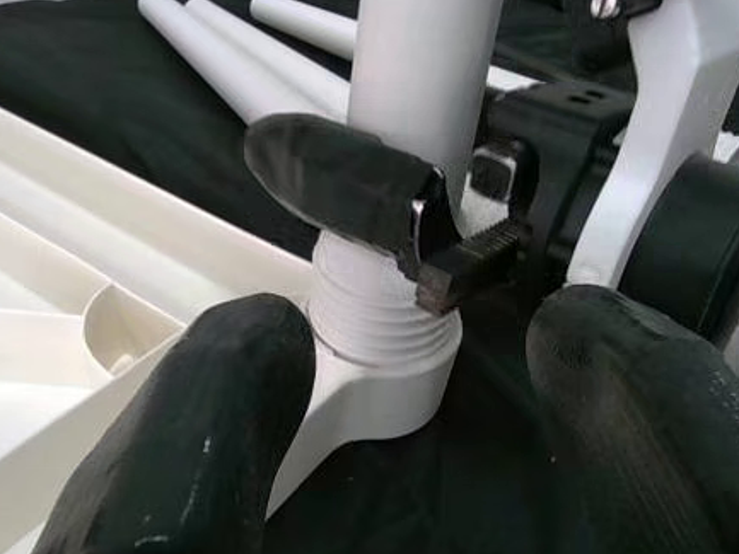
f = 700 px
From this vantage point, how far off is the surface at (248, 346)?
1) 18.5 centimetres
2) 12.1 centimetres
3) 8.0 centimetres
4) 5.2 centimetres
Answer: 3
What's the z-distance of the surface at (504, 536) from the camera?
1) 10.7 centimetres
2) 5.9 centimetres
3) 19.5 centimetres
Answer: 3
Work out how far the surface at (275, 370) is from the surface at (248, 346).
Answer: 0.4 centimetres.
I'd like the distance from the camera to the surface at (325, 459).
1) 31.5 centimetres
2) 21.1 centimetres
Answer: 2
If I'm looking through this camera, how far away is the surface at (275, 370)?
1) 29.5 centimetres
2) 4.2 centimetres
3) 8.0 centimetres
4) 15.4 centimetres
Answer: 3
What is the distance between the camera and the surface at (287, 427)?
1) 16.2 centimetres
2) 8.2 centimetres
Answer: 2
